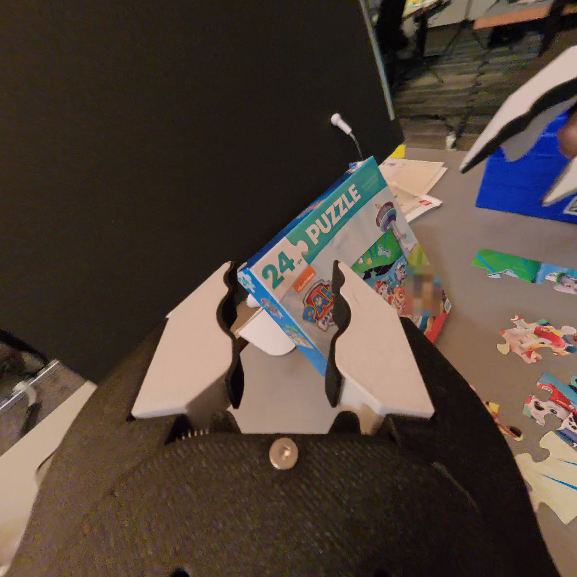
| farther of the counter near [487, 281] and the tilted puzzle box near [340, 237] | the counter |
| true distance the counter near [487, 281] to pixel [419, 364] | 0.367 m |
| proximity winner the black panel near [156, 125] vs pixel [296, 18] | the black panel near [156, 125] |
| pixel [148, 254] camera distance | 0.175 m |
| pixel [489, 135] depth (from camera) | 0.191 m |
| pixel [419, 364] depth estimate | 0.074 m |
| viewer distance to pixel [30, 488] | 0.294 m |
